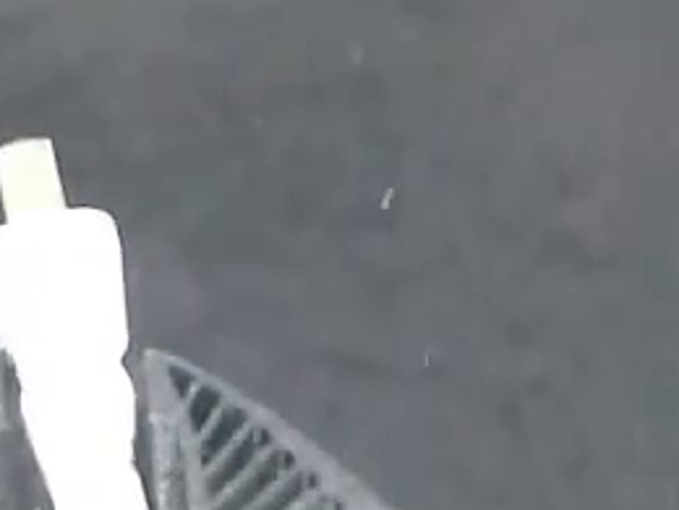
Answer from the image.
Prompt: Which is closer to where the photo was taken from, the spot at column 450, row 343 or the white two-prong plug located at column 53, row 307?
Response: white two-prong plug located at column 53, row 307

Prompt: Find the distance between the spot at column 581, row 71 and the camera. In mm, please. Just the number.
Response: 274

Prompt: How far is the white two-prong plug located at column 53, row 307 located from the spot at column 225, row 275, in mm? Just the number.
Response: 104

Prompt: depth of the spot at column 463, row 435
In mm, please. Just the number.
Response: 237

Prompt: I want to know how far the spot at column 228, row 27 is from the camera. In mm, please. Just the number.
Response: 242

Prompt: Which is nearer to us in this shot, the spot at column 369, row 425 or the spot at column 27, row 500?
Response: spot at column 27, row 500

